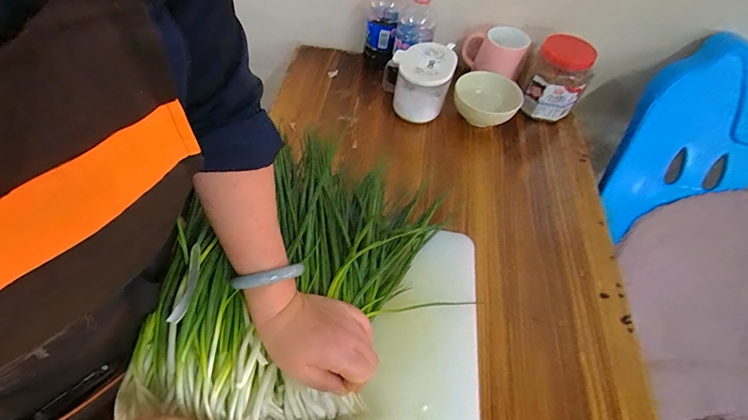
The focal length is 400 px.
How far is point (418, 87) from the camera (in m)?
0.665
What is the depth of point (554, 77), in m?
0.681
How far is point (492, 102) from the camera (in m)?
0.698
